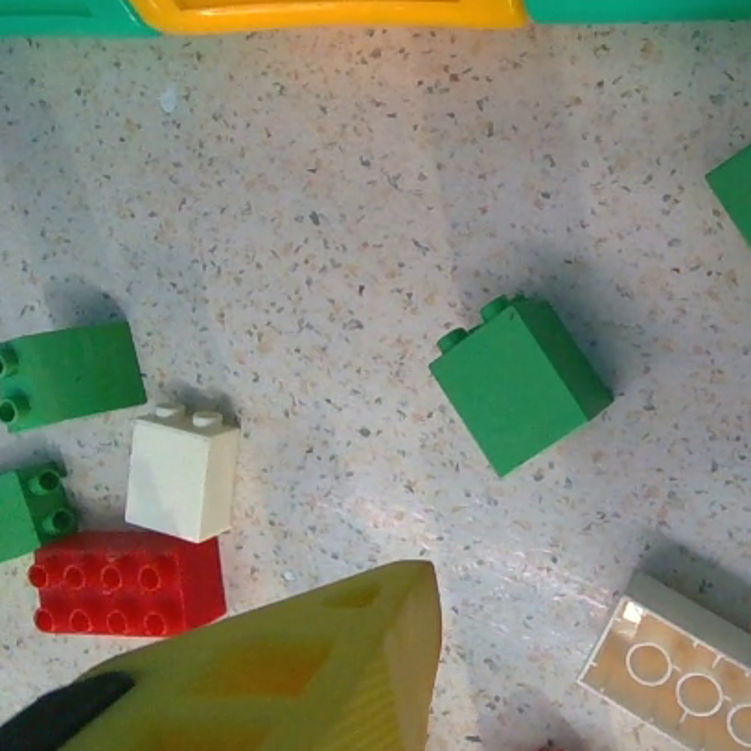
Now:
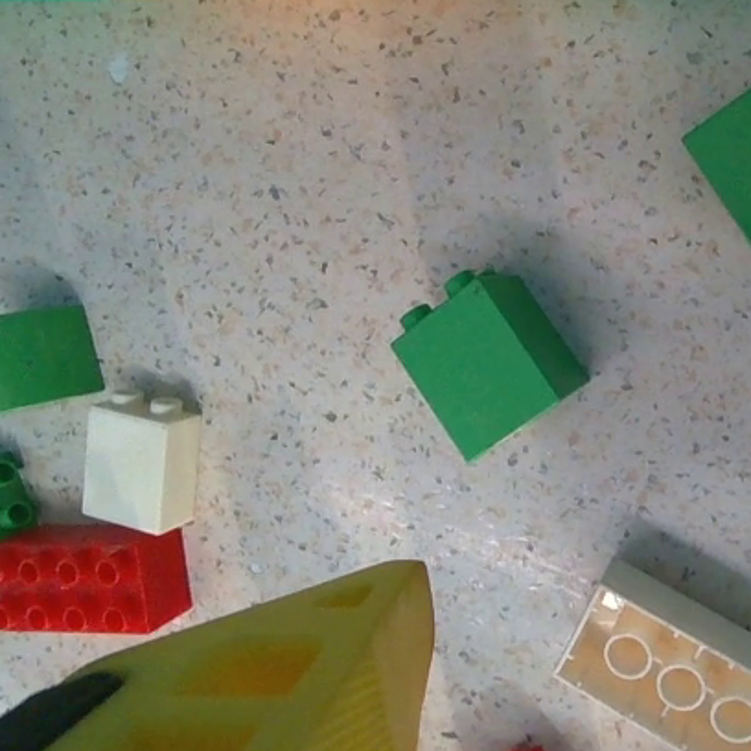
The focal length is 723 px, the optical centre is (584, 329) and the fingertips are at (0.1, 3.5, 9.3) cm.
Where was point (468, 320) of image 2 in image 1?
[502, 344]
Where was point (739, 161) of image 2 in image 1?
out of view
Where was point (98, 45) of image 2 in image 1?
[149, 76]
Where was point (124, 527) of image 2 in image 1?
[165, 535]
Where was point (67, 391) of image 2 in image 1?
[111, 403]
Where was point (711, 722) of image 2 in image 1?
[727, 727]
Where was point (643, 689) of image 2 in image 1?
[663, 695]
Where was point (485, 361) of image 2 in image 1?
[518, 383]
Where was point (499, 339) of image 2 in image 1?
[532, 363]
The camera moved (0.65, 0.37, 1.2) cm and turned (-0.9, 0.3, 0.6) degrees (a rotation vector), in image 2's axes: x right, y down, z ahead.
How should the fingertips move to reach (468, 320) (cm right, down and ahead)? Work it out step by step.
Same point in image 1: (502, 344)
Lens distortion: small
Without the rotation = (502, 344) rotated by (0.9, -0.3, -0.6) degrees = (498, 334)
Shift in x = 498 - 468 = 30 px
Pixels from centre = 498 - 584 = -86 px
Depth = (focal length * move right - pixels from centre * move ahead) / shift = (723 * 0.65 - (-86) * 1.2) / 30 = (469.95 - (-103.2)) / 30 = 573.15 / 30 = 19.1 cm
Right of the camera = (x - centre x) * depth / focal length = (468 - 584) * 19.1 / 723 = -3.1 cm
Down from the camera = (y - centre y) * depth / focal length = (320 - 329) * 19.1 / 723 = -0.2 cm
From the fingertips = (right, down, depth) - fingertips = (-3.1, -0.2, 19.1) - (0.1, 3.5, 9.3) = (-3.2, -3.7, 9.8) cm
Between the fingers? no
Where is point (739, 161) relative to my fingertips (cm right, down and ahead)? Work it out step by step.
Same point in image 1: out of view, so can't triangulate
Depth: about 18.2 cm
Right of the camera = (x - centre x) * depth / focal length = (739 - 584) * 18.2 / 723 = 3.9 cm
Down from the camera = (y - centre y) * depth / focal length = (161 - 329) * 18.2 / 723 = -4.2 cm
From the fingertips = (right, down, depth) - fingertips = (3.9, -4.2, 18.2) - (0.1, 3.5, 9.3) = (3.8, -7.7, 8.9) cm
Between the fingers? no
